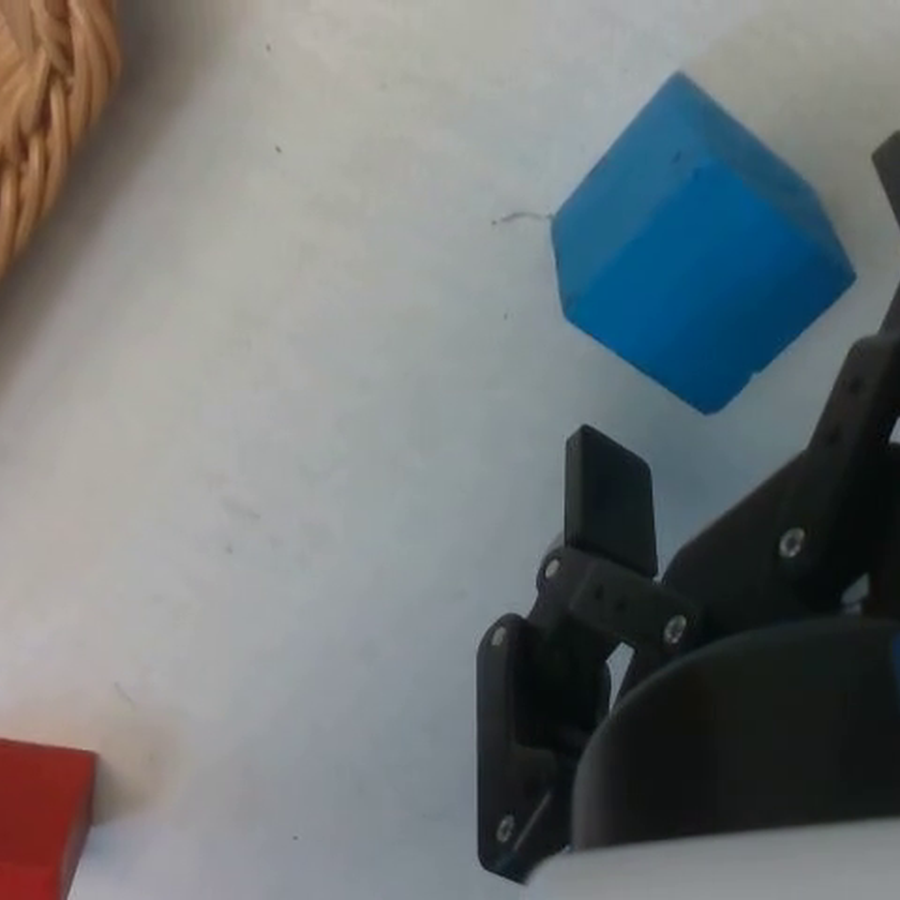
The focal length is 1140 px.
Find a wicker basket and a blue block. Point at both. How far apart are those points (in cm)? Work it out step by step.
Wicker basket: at (19, 141), depth ~ 21.7 cm
Blue block: at (704, 263), depth ~ 25.3 cm
Difference across the image ~ 13.5 cm
Depth difference = 25.3 - 21.7 = 3.6 cm
Distance = sqrt(difference across the image**2 + depth difference**2) = sqrt(13.5**2 + 3.6**2) = 14.0 cm
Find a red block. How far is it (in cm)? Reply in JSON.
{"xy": [19, 818], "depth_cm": 39.4}
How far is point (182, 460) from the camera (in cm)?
34.1
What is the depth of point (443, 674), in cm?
40.7
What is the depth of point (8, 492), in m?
0.34
